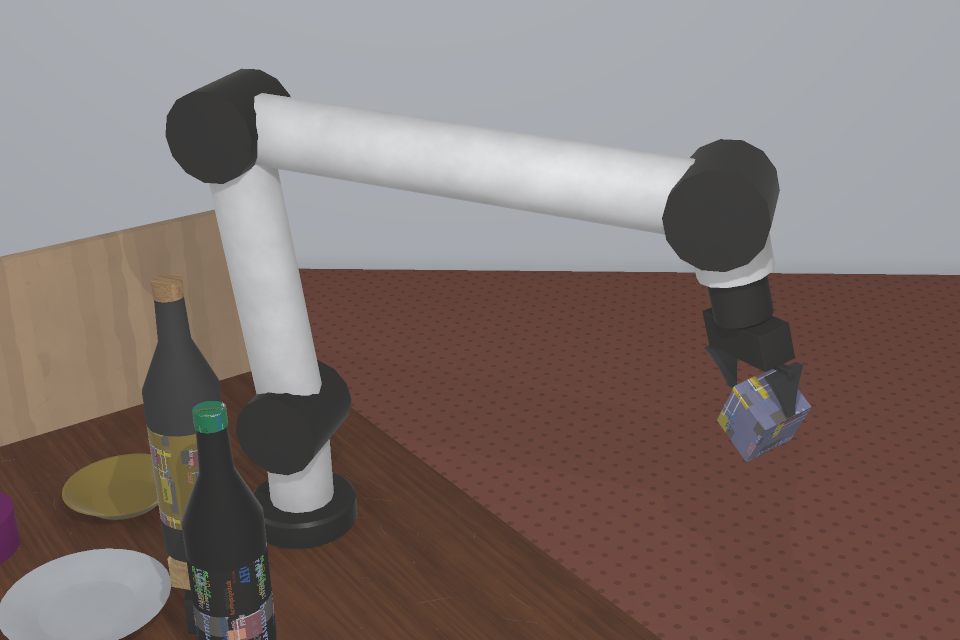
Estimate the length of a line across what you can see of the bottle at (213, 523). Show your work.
Physical span ≈ 7.3 cm
Edge pixels: (182, 527), (263, 518)
Apparent span = √((263 − 182)² + (527 − 518)²) = 81 px
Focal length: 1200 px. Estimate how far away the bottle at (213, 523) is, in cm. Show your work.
Depth = focal length × physical span / apparent span = 1200 × 7.3 / 81 = 108.1 cm
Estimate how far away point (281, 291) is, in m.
1.30
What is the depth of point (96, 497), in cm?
150.1
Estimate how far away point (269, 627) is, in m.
1.17
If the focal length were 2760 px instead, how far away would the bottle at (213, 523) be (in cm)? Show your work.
Depth = focal length × physical span / apparent span = 2760 × 7.3 / 81 = 248.7 cm
